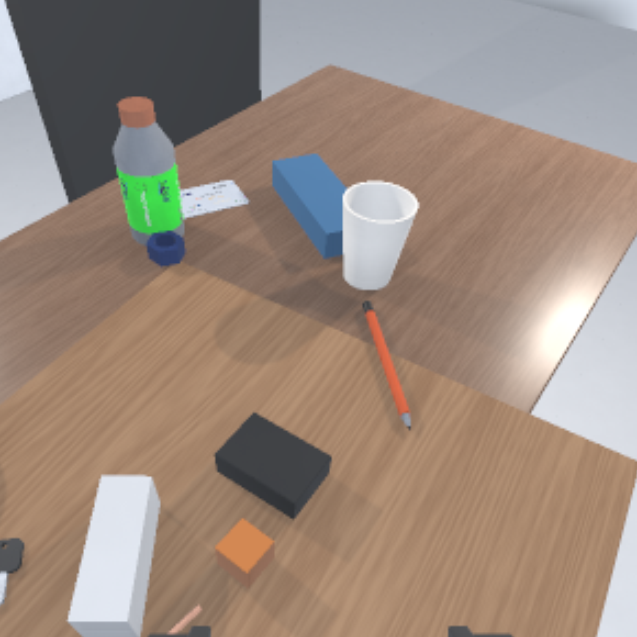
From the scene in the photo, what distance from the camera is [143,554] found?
29.6 cm

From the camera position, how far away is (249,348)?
1.529 feet

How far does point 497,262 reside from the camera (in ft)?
1.922

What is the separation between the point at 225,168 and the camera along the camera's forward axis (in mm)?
690

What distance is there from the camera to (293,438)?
0.369 meters

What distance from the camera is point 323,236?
558 mm

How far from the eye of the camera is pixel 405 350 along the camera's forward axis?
47.9 centimetres

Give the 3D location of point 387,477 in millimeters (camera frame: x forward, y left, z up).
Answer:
(378, -49, -118)

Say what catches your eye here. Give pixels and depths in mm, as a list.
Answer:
- block [244, 552]: 300 mm
- key [1, 565]: 301 mm
- pen [387, 363]: 453 mm
- box [273, 464]: 351 mm
- cup [374, 238]: 490 mm

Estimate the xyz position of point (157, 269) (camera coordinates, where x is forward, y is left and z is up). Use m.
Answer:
(0.538, 0.161, 0.043)

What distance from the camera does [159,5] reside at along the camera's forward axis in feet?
5.230
